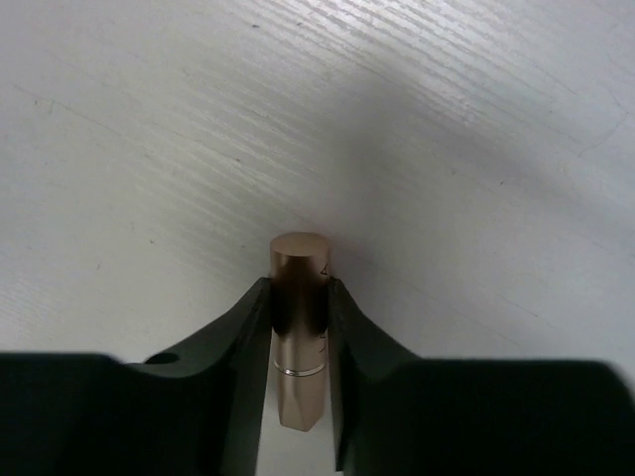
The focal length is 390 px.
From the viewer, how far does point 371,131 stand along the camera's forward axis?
0.411 feet

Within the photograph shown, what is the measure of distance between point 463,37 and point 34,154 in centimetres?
15.3

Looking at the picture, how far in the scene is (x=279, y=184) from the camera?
136mm

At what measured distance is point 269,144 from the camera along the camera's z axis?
0.429 ft

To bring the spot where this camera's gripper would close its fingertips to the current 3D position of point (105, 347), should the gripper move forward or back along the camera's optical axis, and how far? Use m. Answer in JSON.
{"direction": "forward", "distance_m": 0.025}

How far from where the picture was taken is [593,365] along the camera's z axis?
34 millimetres

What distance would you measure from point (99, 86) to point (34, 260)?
81 millimetres

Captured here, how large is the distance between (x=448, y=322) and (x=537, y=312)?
0.032 m

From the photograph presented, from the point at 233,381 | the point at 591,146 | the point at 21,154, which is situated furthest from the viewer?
the point at 21,154

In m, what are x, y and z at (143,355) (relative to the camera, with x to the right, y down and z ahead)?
(-0.079, 0.050, 0.174)

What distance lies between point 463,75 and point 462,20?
0.015m

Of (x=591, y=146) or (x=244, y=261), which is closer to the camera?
(x=591, y=146)

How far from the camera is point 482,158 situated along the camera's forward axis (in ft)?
0.409

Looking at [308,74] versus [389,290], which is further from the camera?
[389,290]

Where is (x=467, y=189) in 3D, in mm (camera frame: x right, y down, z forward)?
(50, -18, 129)

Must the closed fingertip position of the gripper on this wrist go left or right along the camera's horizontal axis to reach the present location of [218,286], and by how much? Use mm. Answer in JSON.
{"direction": "left", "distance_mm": 33}

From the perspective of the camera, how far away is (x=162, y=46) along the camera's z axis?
0.122 meters

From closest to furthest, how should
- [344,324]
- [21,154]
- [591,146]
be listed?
[344,324], [591,146], [21,154]

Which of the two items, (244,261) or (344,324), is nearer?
(344,324)

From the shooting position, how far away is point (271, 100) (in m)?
0.125

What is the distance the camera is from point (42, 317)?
0.172 m

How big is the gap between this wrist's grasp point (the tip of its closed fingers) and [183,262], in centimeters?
4.8

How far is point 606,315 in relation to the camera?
0.464 feet

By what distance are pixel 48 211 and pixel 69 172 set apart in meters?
0.021

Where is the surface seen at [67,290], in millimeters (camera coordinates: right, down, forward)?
(-107, 20, 165)

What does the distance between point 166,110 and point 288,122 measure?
0.042m

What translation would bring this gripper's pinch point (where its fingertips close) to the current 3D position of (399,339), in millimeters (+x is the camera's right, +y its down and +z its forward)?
(39, 22, 6)
